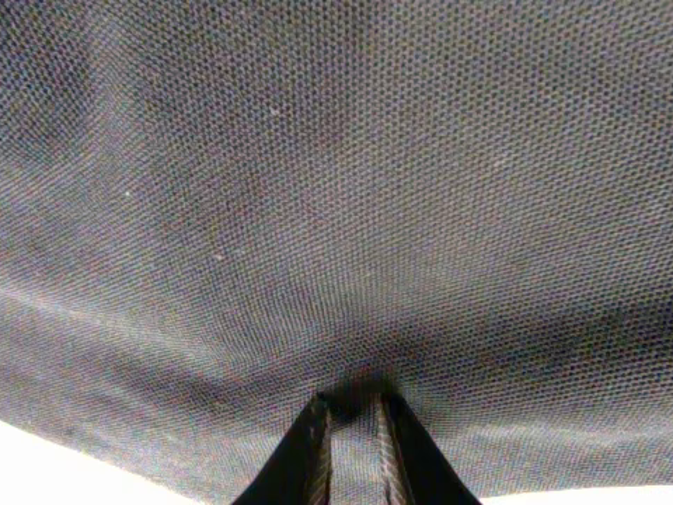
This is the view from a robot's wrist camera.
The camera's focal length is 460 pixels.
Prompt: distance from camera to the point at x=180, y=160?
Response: 7.6 cm.

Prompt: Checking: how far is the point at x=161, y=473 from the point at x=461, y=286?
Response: 11.0 cm.

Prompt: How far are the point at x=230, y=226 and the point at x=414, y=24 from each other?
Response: 4.4 cm.

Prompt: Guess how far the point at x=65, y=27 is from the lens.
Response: 6.9 cm.

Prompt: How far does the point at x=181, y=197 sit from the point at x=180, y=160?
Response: 0.7 cm.

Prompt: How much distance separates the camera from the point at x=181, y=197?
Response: 8.0 cm.

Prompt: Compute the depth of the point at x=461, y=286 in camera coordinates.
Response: 7.8 cm.

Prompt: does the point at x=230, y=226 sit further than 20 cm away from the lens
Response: No.

